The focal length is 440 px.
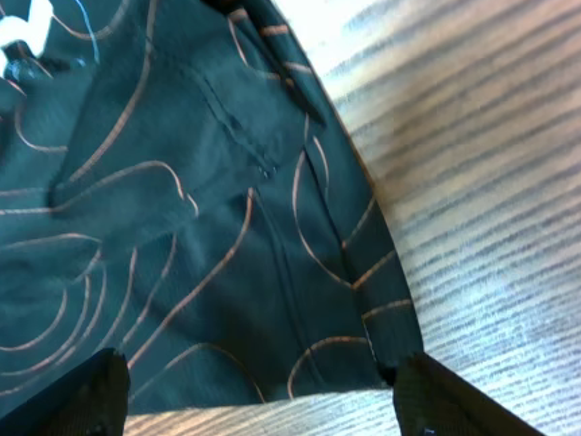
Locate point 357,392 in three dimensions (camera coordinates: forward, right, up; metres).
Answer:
(0.156, 0.023, -0.061)

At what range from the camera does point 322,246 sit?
0.14 m

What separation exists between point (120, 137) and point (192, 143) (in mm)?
24

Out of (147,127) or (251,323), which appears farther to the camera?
(251,323)

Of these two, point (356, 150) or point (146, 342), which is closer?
point (356, 150)

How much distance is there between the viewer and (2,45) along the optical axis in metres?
0.13

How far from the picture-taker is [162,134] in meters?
0.13

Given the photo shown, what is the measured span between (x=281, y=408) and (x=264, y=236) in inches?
2.71

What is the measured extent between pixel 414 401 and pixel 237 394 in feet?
0.30

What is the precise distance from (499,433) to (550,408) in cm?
10.8

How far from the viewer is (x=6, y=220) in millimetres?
147

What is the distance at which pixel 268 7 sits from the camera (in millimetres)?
120

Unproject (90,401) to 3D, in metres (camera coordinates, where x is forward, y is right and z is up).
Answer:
(0.074, -0.035, -0.032)

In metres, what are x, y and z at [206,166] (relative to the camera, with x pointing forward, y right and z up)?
(0.131, -0.025, 0.015)

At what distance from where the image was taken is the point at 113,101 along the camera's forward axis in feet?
0.43

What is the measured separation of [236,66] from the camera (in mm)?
119

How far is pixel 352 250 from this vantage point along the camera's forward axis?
0.453 feet

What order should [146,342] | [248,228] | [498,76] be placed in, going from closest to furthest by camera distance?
[498,76]
[248,228]
[146,342]

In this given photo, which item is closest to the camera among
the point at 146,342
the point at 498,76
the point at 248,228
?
the point at 498,76

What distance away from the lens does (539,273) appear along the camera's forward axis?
13.4 centimetres

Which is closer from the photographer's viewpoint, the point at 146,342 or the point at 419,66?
the point at 419,66

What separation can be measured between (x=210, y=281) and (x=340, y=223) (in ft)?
0.16

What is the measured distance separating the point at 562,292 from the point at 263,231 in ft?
0.30
